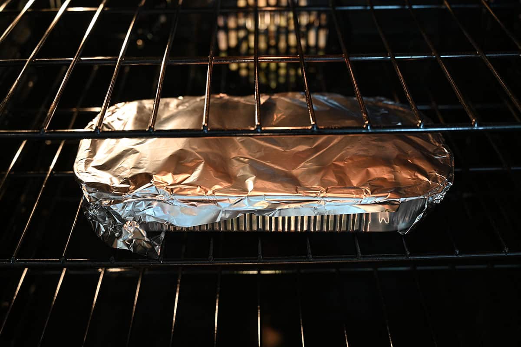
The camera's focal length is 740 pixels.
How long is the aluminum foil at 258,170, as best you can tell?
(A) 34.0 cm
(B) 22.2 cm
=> A
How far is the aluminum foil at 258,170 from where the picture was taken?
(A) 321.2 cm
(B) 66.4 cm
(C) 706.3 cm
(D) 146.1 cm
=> B
